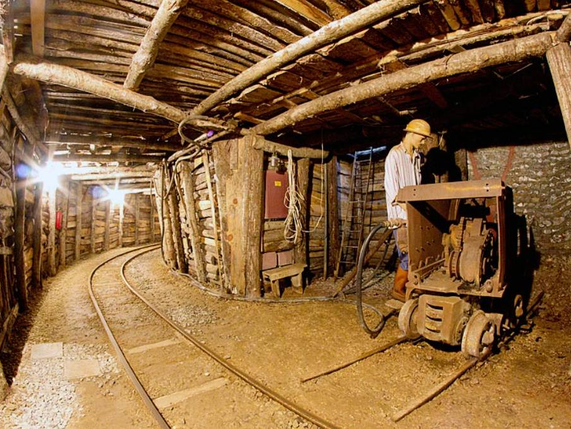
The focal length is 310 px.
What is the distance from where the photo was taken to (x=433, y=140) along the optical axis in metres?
5.35

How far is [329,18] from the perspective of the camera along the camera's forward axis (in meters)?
2.81

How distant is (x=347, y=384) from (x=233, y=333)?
6.16 feet

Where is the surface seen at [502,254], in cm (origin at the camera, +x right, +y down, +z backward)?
(215, 40, -312)

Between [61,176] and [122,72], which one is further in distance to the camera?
[61,176]

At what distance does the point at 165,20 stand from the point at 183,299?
4.95 metres

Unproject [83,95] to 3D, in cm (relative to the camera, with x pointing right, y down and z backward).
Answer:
(-280, -164, -430)

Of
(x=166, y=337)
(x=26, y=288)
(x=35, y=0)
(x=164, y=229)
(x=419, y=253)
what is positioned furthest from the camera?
(x=164, y=229)

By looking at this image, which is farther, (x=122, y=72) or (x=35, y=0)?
(x=122, y=72)

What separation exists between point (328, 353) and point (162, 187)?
7.11 meters

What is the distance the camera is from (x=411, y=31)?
2.92 metres

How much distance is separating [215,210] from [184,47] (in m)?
3.67

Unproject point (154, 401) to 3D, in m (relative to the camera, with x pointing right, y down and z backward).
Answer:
(-1.18, 1.69, -2.81)

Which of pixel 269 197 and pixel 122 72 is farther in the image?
pixel 269 197

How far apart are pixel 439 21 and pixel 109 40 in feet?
10.3

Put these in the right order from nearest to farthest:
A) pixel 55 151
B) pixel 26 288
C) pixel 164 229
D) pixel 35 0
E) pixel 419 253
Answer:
pixel 35 0 → pixel 419 253 → pixel 26 288 → pixel 55 151 → pixel 164 229

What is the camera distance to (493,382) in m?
2.90

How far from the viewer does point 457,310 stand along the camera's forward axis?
3.10 meters

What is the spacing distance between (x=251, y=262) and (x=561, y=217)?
5.04 m

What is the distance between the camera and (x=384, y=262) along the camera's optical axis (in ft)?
25.3

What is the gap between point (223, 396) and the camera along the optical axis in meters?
2.89

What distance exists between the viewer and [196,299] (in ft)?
20.0

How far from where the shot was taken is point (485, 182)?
9.46ft
